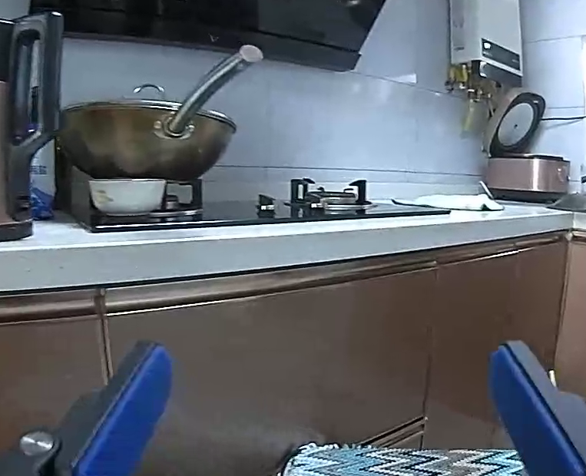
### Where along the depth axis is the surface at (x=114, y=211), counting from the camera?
24.1 inches

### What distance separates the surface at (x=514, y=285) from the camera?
38.8 inches

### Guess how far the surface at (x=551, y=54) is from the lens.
63.8 inches

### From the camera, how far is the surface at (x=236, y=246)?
22.8 inches

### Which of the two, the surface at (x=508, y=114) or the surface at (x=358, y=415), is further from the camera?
the surface at (x=508, y=114)

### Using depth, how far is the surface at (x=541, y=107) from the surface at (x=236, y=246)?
61.4 inches

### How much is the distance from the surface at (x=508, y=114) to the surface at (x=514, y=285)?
34.9 inches

